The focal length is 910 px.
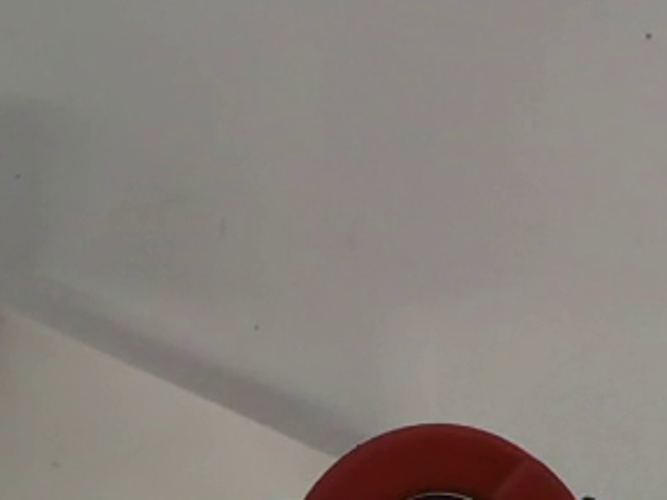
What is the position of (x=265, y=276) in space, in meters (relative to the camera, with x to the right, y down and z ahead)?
(-0.017, 0.007, 0.237)

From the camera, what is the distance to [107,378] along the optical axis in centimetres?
21.7

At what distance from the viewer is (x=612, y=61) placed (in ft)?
0.84

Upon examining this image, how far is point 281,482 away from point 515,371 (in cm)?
6.4

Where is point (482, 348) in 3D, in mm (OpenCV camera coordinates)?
(38, 25, 229)

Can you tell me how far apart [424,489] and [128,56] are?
7.97 inches

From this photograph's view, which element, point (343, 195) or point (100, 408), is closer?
point (100, 408)

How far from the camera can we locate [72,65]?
26.1 centimetres

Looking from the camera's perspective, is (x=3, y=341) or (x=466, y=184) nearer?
(x=3, y=341)

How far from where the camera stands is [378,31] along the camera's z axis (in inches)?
10.35

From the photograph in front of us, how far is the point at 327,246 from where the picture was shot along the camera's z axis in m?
0.24

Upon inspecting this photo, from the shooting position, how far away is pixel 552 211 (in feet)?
0.79

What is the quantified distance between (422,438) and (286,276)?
0.494ft

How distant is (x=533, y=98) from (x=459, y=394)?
8.8cm

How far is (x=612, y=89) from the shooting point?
254 millimetres

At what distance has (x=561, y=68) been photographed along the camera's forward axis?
25.7 cm

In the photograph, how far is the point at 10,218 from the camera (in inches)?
9.64

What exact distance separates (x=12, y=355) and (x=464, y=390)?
107 millimetres

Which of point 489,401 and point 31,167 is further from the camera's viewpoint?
point 31,167

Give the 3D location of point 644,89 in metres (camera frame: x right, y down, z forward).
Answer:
(0.090, -0.046, 0.254)

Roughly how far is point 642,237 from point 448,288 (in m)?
0.06
